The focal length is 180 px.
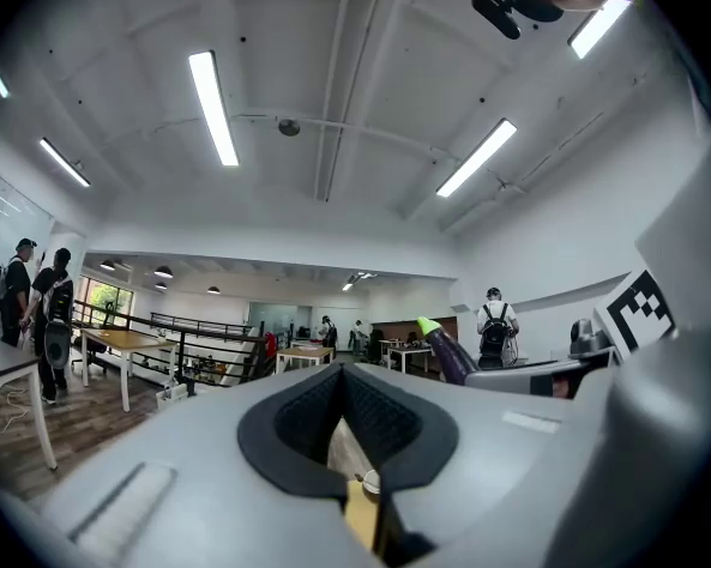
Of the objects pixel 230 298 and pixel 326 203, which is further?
pixel 230 298

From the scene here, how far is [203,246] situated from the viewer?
7.896 feet

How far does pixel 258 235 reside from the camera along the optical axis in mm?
2719

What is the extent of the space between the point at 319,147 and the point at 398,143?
1105mm

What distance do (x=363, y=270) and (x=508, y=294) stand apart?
2597 millimetres

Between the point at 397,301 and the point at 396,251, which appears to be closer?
the point at 396,251

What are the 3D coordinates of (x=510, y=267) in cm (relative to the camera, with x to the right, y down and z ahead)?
(270.1, -25.9, 264.7)

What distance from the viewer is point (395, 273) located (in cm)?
332.2

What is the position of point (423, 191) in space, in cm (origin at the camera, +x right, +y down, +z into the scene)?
(127.1, -169.4, 300.5)

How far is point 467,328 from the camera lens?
343.3 cm

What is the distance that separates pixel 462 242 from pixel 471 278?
2.791ft

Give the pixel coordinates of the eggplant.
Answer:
(447, 350)

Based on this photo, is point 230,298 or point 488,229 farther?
point 230,298

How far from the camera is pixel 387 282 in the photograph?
624.2 cm

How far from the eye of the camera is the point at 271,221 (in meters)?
2.834

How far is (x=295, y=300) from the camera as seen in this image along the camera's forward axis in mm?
5584

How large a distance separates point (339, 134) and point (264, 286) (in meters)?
4.818

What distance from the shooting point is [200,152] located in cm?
197.0
